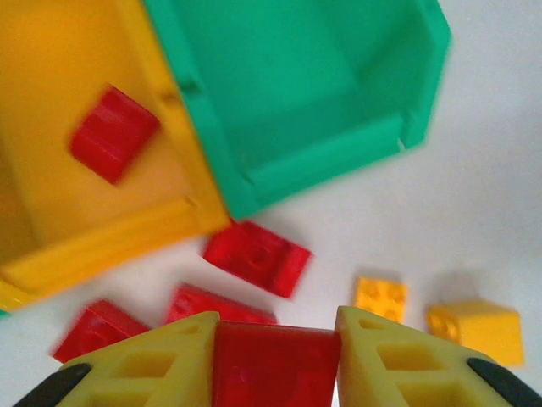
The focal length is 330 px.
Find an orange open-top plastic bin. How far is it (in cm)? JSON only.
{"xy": [70, 225], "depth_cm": 19.9}
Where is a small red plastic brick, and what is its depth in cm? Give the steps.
Position in the image: (115, 131)
Edges: (88, 166), (136, 103)
Size in the image = √((136 - 88)² + (166 - 103)²) = 79 px
Actual size ≈ 4.5 cm
Depth = focal length · actual size / size in the image = 330 · 4.5 / 79 = 18.8 cm
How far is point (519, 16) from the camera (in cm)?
23.8
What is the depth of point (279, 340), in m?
0.08
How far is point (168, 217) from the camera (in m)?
0.17
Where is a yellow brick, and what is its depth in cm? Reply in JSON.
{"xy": [486, 326], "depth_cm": 19.1}
